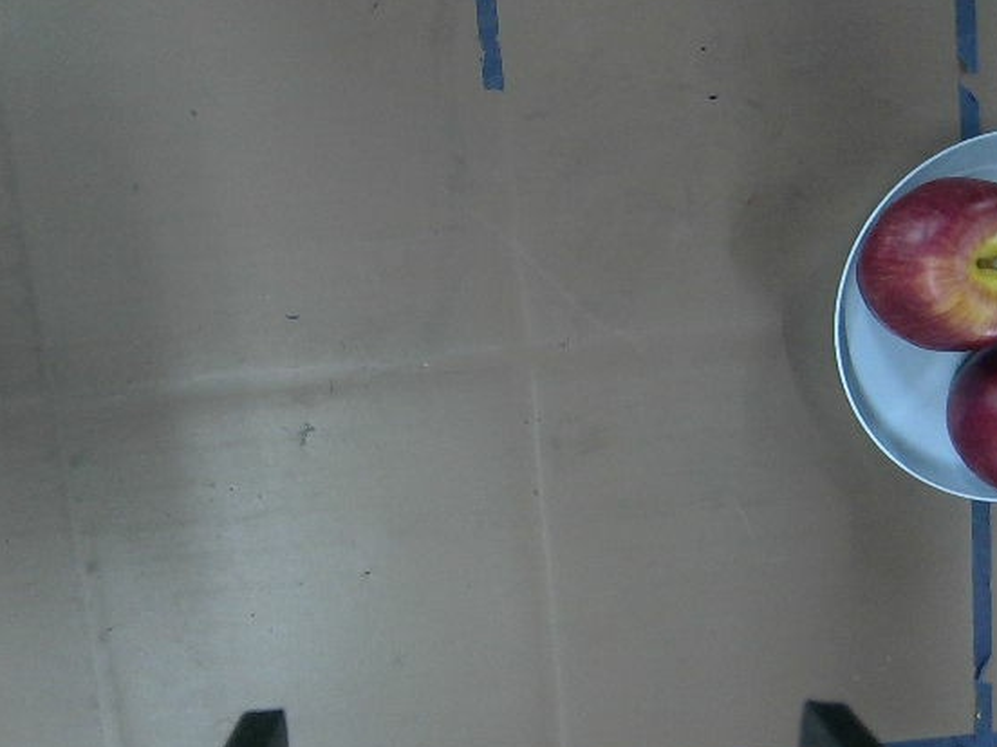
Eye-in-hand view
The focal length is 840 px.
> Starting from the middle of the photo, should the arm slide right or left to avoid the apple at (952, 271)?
left
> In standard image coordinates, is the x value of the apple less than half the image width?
no
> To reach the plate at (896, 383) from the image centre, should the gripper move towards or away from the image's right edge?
towards
